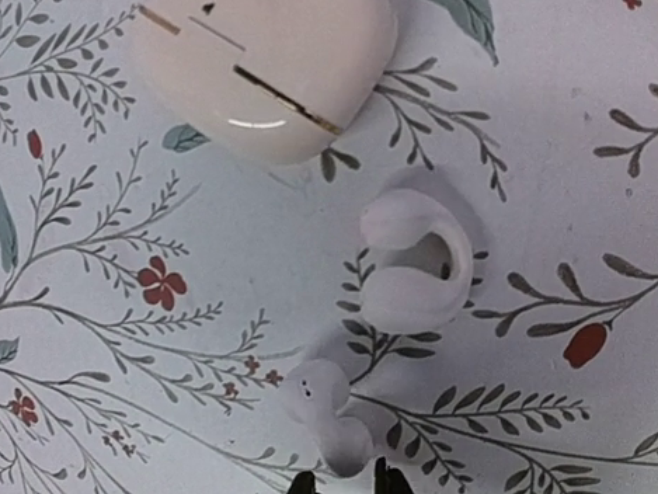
[request] For the spot at (79, 354) and the spot at (368, 237), how much farther from the camera is the first (inches)? Use a full sentence.
[reply] Measured from the camera, the spot at (79, 354) sits behind the spot at (368, 237) by 1.5 in.
[request] What depth would a depth sensor at the camera report for the spot at (58, 368) (inches)? Use a full sentence.
[reply] From the viewpoint of this photo, the spot at (58, 368) is 5.3 in away.
[request] Quick one: depth of the spot at (480, 423) (inches)? Use a full sentence.
[reply] The spot at (480, 423) lies at roughly 3.9 in from the camera.
[request] Depth reading at the spot at (502, 463) (inches)? Use a full sentence.
[reply] The camera sees the spot at (502, 463) at a depth of 3.9 in.
[request] Please tell me the depth of the spot at (466, 117) as seen from the camera. Answer in inches. Use a full sentence.
[reply] The distance between the lens and the spot at (466, 117) is 3.6 in.
[request] What is the direct line distance between the spot at (480, 423) and the spot at (466, 117) (inches)? Use a full sentence.
[reply] As the crow flies, the spot at (480, 423) to the spot at (466, 117) is 2.6 in.
